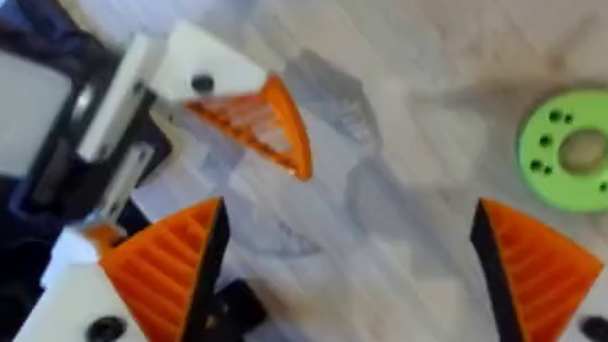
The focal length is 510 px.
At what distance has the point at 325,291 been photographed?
0.454 meters

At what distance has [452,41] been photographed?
386mm

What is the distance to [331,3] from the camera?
0.410 m

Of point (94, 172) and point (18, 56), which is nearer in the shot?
point (18, 56)

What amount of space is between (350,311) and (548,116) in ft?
0.763

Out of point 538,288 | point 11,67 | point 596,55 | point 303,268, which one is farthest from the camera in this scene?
point 303,268

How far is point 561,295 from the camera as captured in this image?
0.424 ft

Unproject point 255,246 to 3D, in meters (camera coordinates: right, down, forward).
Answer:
(-0.043, 0.069, 0.468)

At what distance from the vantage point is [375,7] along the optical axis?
40.0 cm

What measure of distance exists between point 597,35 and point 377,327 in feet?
0.956

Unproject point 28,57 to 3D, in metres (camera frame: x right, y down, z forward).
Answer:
(-0.129, -0.053, 0.253)

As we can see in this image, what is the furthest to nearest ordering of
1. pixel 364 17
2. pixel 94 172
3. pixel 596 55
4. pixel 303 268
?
pixel 303 268 → pixel 364 17 → pixel 596 55 → pixel 94 172

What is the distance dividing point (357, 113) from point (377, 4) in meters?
0.085

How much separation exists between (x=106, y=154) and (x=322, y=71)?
19.9 cm

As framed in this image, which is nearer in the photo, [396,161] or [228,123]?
[228,123]

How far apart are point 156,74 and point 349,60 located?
19.0cm

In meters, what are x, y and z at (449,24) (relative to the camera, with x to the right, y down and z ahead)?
(0.111, -0.111, 0.385)

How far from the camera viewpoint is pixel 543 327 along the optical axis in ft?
0.396

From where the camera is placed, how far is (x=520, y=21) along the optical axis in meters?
0.369

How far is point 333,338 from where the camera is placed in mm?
459

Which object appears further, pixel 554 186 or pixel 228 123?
pixel 554 186

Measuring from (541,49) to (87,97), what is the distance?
30.5 cm

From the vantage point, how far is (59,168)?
0.272 meters
